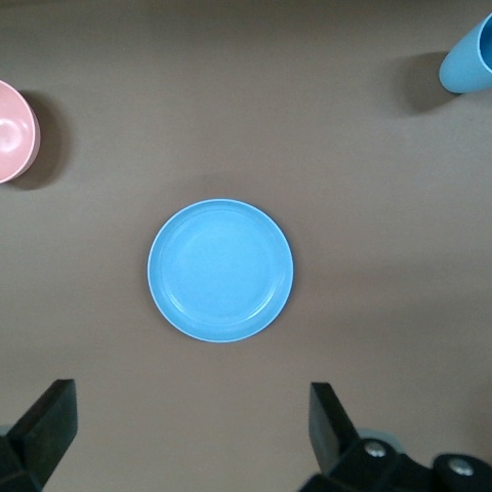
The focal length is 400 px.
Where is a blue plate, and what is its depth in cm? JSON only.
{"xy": [221, 261], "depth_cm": 55.7}
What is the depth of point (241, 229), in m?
0.551
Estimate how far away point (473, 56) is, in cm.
45.4
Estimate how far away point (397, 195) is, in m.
0.547
